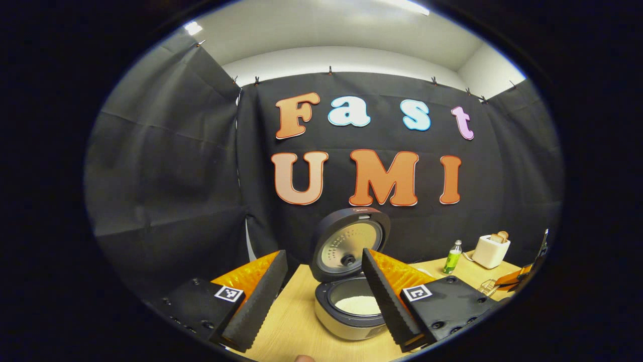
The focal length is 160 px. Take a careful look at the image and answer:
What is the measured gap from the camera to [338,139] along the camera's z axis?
796mm

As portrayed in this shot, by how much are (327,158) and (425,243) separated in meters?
0.77

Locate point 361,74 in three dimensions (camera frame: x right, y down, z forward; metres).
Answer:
(0.261, -0.791, 0.783)

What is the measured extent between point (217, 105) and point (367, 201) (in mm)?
1039

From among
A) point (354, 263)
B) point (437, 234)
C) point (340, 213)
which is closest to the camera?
point (340, 213)

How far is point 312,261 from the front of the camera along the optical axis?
339 mm

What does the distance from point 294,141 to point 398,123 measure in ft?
1.92

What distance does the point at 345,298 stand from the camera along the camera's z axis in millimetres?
368

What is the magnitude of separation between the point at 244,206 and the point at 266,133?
20.46 inches

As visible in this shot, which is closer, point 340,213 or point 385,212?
point 340,213

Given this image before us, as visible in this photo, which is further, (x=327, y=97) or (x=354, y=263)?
(x=327, y=97)

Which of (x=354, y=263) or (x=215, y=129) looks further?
(x=215, y=129)

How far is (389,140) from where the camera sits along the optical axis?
29.69 inches

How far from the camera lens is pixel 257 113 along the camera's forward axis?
0.90 m

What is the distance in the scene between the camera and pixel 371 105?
77.7 centimetres

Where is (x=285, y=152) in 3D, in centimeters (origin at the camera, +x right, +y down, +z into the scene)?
(-19.6, -19.5, 85.0)

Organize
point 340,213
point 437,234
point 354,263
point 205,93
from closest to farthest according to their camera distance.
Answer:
point 340,213, point 354,263, point 205,93, point 437,234

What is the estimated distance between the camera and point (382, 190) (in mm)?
752

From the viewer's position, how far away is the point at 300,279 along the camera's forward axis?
61.7cm

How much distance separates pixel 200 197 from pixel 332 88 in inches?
38.57

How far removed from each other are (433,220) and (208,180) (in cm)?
120.1

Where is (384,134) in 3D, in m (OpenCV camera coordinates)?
(0.331, -0.287, 0.759)

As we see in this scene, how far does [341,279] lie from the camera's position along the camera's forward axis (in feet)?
1.24
